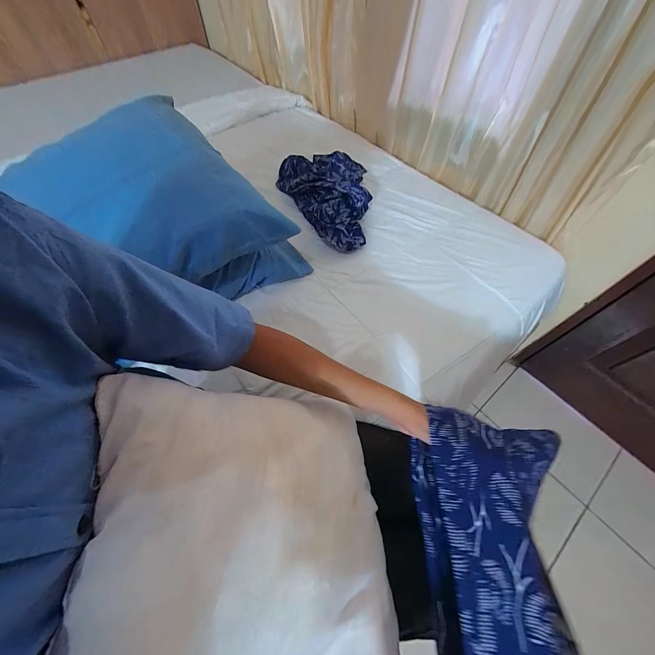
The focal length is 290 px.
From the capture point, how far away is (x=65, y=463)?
191mm

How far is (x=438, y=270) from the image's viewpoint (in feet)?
2.354

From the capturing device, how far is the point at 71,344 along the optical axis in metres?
0.189

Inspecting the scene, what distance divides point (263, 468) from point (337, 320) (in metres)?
0.413

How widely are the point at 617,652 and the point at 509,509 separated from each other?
3.352 ft

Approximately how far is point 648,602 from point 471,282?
3.418 feet

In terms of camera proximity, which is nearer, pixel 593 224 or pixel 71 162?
pixel 71 162

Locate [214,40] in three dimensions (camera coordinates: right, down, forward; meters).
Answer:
(-0.526, -1.343, 1.349)

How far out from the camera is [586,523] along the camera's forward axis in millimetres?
942

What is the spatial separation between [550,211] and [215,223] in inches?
31.71

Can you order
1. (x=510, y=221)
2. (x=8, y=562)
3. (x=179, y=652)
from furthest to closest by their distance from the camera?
(x=510, y=221)
(x=179, y=652)
(x=8, y=562)

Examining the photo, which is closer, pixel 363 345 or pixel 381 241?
pixel 363 345

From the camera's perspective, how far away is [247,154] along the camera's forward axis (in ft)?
3.323

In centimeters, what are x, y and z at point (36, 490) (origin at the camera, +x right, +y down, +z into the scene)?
(-17.2, 9.7, 17.1)

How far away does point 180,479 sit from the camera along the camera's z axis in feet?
0.739

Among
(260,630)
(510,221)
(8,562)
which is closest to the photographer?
(8,562)

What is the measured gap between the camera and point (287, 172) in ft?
2.903

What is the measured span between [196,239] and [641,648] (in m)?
1.501

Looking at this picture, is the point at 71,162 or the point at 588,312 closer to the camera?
the point at 71,162

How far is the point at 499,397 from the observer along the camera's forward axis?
48.65 inches

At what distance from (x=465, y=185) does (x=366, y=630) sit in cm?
110.5

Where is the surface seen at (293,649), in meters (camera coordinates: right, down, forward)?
(-0.028, 0.267, 0.240)

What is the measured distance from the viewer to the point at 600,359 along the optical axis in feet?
2.941
